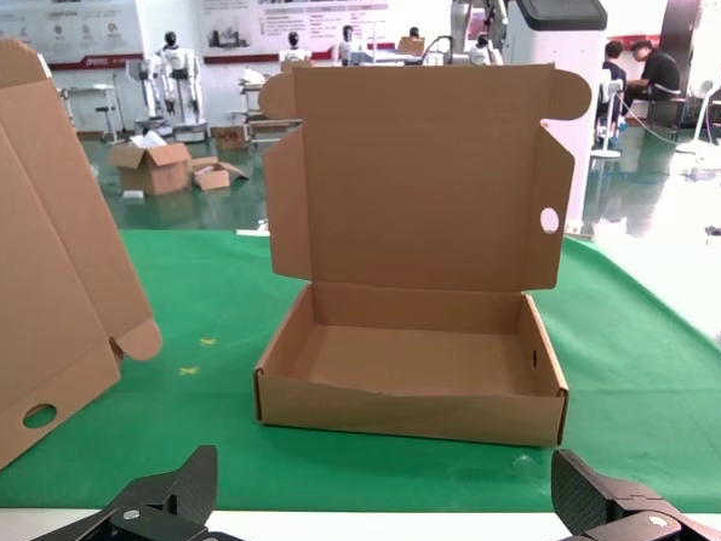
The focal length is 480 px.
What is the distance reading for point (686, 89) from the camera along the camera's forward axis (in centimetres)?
450.6

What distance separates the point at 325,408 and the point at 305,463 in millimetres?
45

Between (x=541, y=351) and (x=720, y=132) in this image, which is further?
(x=720, y=132)

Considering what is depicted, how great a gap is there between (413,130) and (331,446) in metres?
0.293

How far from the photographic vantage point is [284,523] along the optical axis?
0.316m

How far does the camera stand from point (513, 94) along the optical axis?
42.4 centimetres

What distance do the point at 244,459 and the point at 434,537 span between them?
0.155 m

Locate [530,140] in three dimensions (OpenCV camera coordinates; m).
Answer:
(0.159, -0.122, 0.440)

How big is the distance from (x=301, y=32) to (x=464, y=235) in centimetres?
563.6

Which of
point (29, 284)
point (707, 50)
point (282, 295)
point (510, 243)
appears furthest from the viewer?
point (707, 50)

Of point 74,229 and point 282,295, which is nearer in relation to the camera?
point 74,229

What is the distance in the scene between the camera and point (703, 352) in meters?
0.499

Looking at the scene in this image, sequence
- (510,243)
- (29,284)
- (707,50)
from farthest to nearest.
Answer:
1. (707,50)
2. (510,243)
3. (29,284)

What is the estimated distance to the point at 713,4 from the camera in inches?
165.60

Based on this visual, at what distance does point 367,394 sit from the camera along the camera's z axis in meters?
0.374

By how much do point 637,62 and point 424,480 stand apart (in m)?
5.537

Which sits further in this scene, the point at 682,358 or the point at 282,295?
the point at 282,295

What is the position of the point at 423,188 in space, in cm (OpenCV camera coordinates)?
(6.3, -8.2, 47.6)

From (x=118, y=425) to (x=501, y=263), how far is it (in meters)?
0.393

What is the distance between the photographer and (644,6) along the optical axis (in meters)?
4.451

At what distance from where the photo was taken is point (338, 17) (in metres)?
5.320

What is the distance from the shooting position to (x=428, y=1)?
205.86 inches

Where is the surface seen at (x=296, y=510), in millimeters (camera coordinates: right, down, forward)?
(-44, 164, 326)
